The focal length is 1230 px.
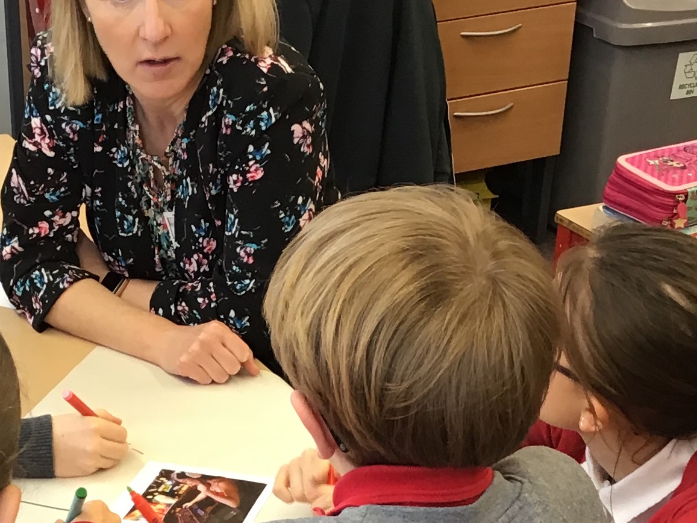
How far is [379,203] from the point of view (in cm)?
94

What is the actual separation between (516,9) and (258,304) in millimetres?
1794

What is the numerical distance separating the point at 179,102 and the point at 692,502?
85 cm

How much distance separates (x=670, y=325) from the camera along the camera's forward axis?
1.28m

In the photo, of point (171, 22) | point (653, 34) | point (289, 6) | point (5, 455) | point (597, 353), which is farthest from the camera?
point (653, 34)

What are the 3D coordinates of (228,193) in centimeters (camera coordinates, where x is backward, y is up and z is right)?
(-167, 9, -16)

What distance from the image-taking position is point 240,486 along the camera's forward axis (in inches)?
50.6

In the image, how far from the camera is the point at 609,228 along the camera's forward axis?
4.55 ft

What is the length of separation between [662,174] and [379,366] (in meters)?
1.28

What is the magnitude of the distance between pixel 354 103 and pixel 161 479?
1265 millimetres

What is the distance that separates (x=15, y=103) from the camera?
3418mm

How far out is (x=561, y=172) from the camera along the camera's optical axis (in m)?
3.58

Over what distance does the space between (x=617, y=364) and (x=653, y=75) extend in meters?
2.17

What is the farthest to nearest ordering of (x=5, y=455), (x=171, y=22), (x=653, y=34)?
(x=653, y=34), (x=171, y=22), (x=5, y=455)

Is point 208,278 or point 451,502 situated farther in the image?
point 208,278

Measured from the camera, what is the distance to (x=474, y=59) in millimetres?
3186

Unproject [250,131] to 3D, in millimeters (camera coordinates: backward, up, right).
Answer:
(-1631, 173, -130)

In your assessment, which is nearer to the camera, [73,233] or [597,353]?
[597,353]

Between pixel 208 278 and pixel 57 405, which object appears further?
pixel 208 278

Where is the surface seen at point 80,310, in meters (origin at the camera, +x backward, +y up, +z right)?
(-1.58, -0.06, -0.35)

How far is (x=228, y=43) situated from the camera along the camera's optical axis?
1.67m

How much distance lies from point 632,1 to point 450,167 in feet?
3.08

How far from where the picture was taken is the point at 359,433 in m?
0.89
